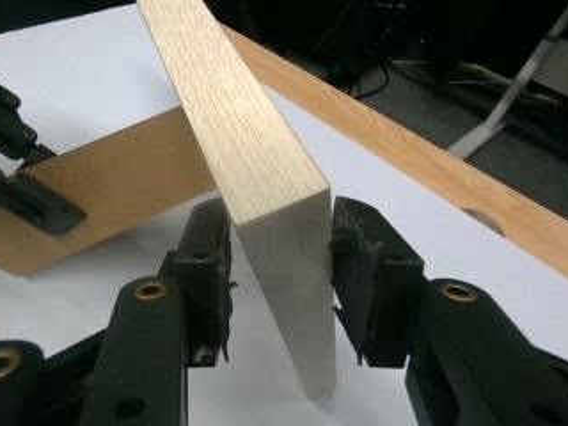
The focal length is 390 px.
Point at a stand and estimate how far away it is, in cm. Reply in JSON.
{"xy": [125, 187], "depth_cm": 20.2}
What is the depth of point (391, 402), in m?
0.23
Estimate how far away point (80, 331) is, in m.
0.24
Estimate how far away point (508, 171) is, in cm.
139.7
